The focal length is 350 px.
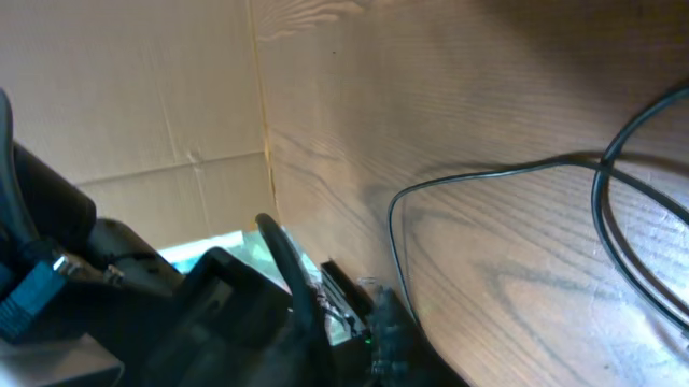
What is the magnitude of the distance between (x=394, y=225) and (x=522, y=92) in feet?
0.70

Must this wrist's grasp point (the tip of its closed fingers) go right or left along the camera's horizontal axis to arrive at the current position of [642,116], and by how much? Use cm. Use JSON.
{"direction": "right", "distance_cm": 14.2}

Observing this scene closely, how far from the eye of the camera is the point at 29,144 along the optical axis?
27.02 inches

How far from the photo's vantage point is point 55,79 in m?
0.67

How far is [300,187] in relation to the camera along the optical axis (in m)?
0.71

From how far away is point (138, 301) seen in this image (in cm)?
11.9

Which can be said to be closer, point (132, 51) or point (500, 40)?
point (500, 40)

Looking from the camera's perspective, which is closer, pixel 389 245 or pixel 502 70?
pixel 502 70

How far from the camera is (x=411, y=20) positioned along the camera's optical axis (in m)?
0.30

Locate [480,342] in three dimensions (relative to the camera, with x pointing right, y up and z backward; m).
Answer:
(0.122, -0.132, -0.304)

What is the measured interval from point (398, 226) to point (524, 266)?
6.35 inches

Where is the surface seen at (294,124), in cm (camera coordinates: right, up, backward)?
(-8.8, 12.8, -65.6)

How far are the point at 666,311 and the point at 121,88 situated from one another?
87.0cm

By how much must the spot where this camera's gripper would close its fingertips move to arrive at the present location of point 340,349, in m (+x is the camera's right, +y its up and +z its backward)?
(-0.001, -0.171, -0.359)

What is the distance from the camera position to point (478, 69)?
24.5cm

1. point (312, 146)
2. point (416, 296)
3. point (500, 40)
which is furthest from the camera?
point (312, 146)

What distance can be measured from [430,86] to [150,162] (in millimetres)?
704

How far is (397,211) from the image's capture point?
0.39 m

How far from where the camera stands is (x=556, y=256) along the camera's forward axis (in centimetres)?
22.0

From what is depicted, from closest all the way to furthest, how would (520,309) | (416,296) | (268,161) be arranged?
(520,309) → (416,296) → (268,161)

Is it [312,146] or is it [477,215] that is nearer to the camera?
[477,215]

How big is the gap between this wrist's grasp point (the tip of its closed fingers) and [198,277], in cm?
6.5

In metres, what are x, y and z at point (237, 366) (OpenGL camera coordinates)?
(-0.033, -0.056, -0.112)

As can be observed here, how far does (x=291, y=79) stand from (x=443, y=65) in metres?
0.40

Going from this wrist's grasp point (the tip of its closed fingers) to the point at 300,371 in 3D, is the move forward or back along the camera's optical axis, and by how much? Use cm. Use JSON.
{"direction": "back", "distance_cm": 3.8}

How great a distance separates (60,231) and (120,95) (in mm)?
695

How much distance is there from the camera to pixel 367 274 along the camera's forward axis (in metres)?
0.50
